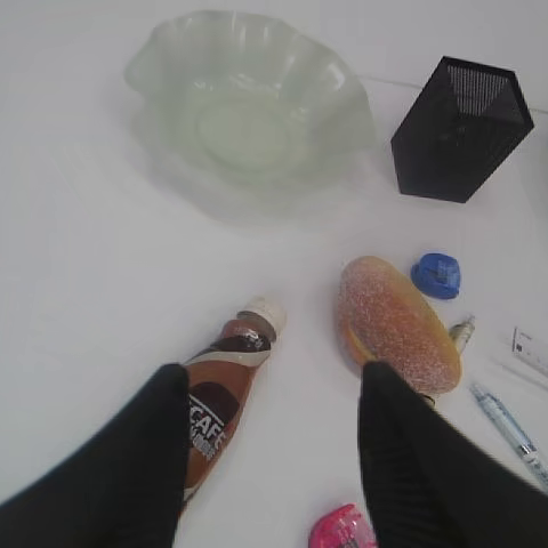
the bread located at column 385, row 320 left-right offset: 79 mm right
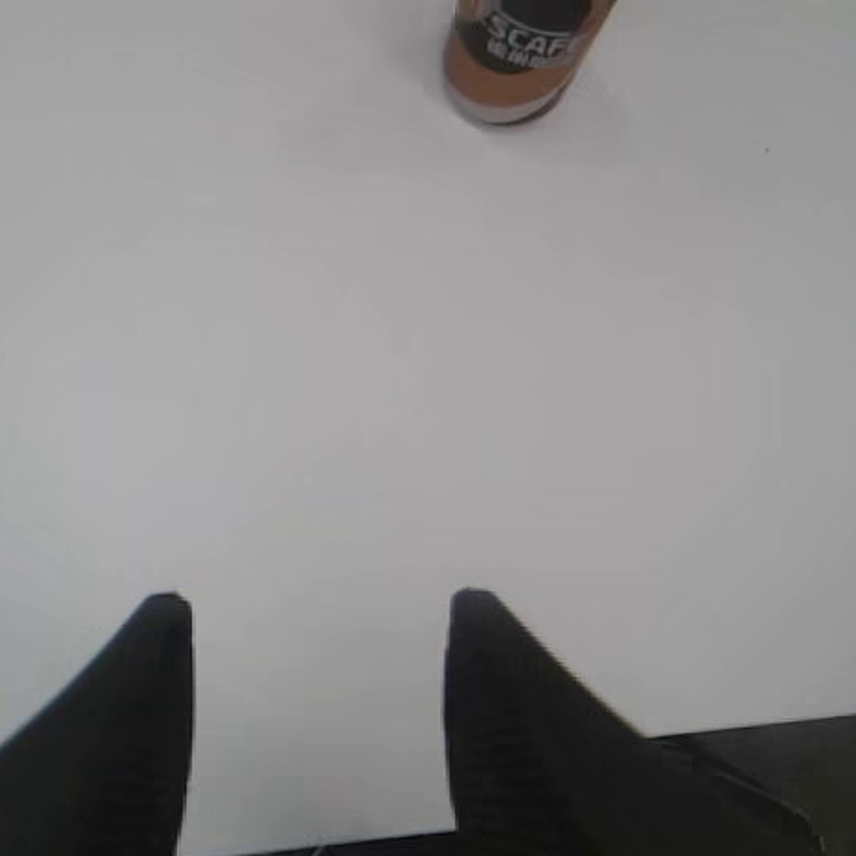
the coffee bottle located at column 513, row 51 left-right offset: 77 mm right
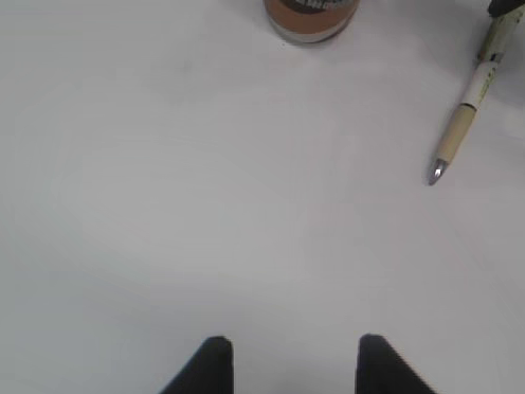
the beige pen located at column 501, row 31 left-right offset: 133 mm right
